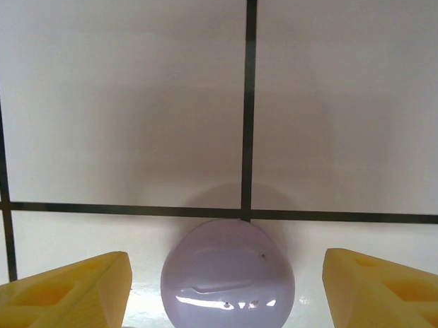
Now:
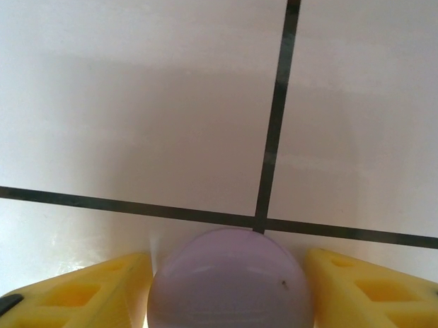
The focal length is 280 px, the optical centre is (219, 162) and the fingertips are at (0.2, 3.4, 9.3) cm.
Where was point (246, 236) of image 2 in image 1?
[233, 224]
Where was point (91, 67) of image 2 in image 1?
[98, 97]
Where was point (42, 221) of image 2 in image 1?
[72, 227]
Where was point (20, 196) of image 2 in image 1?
[55, 209]
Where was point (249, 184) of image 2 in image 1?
[233, 183]
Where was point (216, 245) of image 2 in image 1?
[208, 231]
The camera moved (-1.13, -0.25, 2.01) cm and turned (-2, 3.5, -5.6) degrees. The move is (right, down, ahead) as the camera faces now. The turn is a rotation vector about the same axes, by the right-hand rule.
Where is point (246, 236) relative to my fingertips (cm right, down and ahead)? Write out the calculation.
Match in image 1: (233, 224)
Lens distortion: small
Corrected for the turn = (233, 224) rotated by (2, -3.5, 5.6) degrees = (210, 214)
Disparity in x = 210 - 246 = -36 px
Pixels from centre = 210 - 219 = -9 px
Depth = (focal length × move right - pixels from centre × move ahead) / disparity = (280 × (-1.13) - (-9) × 2.01) / (-36) = (-316.4 - (-18.09)) / (-36) = -298.31 / (-36) = 8.3 cm
Right of the camera = (x - centre x) × depth / focal length = (246 - 219) × 8.3 / 280 = 0.8 cm
Down from the camera = (y - centre y) × depth / focal length = (236 - 162) × 8.3 / 280 = 2.2 cm
From the fingertips = (right, down, depth) - fingertips = (0.8, 2.2, 8.3) - (0.2, 3.4, 9.3) = (0.6, -1.2, -1.0) cm
Between the fingers? maybe
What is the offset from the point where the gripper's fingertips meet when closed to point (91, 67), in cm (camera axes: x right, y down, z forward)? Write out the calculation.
Match in image 1: (98, 97)
Lens distortion: too large to triangulate
Estimated depth ≈ 8.1 cm
Right of the camera = (x - centre x) × depth / focal length = (91 - 219) × 8.1 / 280 = -3.7 cm
Down from the camera = (y - centre y) × depth / focal length = (67 - 162) × 8.1 / 280 = -2.7 cm
From the fingertips = (right, down, depth) - fingertips = (-3.7, -2.7, 8.1) - (0.2, 3.4, 9.3) = (-3.9, -6.1, -1.2) cm
Between the fingers? no
